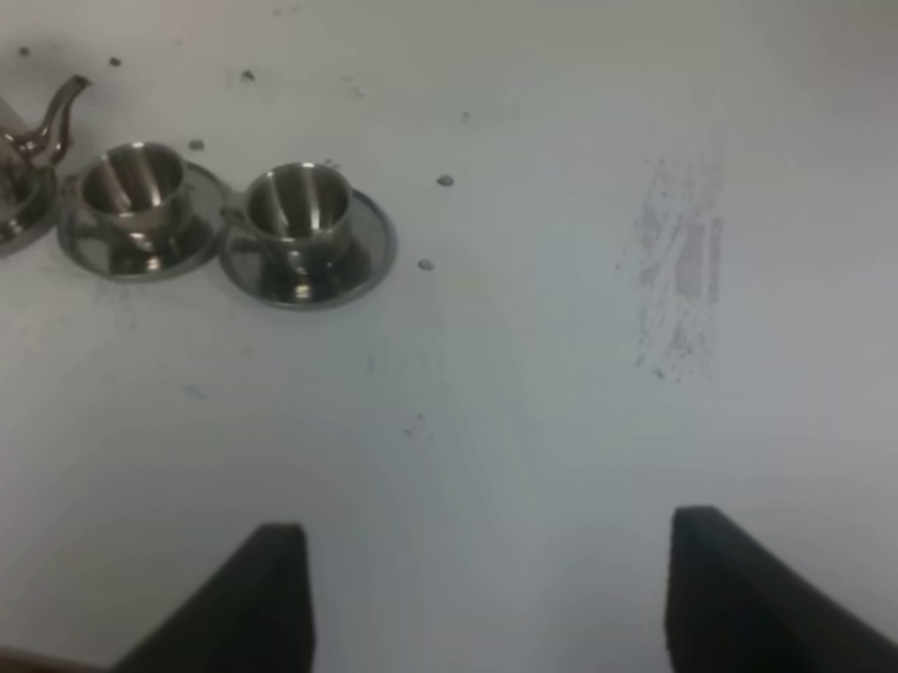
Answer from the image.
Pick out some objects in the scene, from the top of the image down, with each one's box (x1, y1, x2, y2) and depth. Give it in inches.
metal teapot: [0, 76, 90, 255], 19.5 in
metal cup: [76, 142, 192, 250], 18.7 in
metal saucer: [58, 163, 230, 282], 18.4 in
metal cup: [237, 163, 352, 275], 18.4 in
metal saucer: [0, 170, 60, 257], 18.9 in
metal saucer: [220, 191, 397, 310], 18.7 in

